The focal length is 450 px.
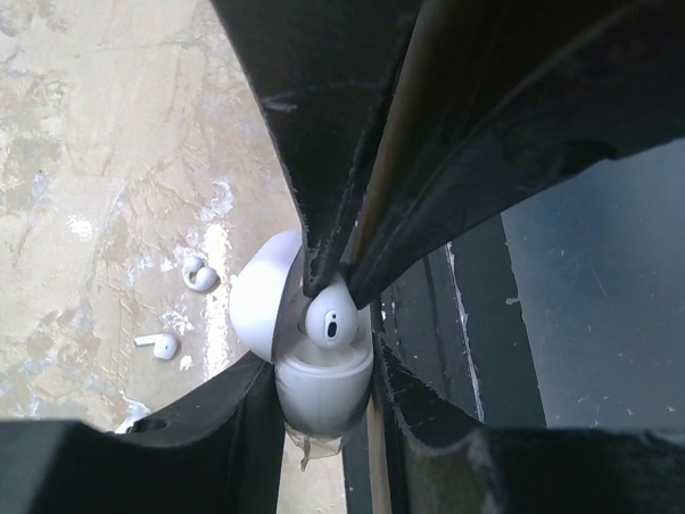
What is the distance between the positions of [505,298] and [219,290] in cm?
22.4

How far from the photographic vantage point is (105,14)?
428 millimetres

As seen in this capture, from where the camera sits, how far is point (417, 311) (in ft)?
1.124

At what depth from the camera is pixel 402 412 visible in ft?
0.257

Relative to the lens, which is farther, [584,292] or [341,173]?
[584,292]

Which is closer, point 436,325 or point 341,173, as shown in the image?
point 341,173

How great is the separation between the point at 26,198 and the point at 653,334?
51.4 cm

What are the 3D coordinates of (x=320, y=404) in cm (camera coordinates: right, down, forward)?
(-0.5, 3.4, 10.1)

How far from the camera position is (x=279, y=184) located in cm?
37.8

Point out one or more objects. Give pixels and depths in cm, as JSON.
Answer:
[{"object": "charging case", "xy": [322, 395], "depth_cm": 10.0}]

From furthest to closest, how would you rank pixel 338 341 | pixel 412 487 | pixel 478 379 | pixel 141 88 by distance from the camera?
pixel 141 88
pixel 478 379
pixel 338 341
pixel 412 487

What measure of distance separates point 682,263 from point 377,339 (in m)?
0.369

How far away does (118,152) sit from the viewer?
1.239ft

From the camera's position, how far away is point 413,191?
0.220 ft

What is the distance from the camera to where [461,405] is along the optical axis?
0.318 m

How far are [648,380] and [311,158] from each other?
1.237 ft

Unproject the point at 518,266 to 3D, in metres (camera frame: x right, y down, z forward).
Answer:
(0.143, 0.008, 0.358)

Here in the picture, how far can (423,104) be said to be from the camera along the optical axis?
58mm
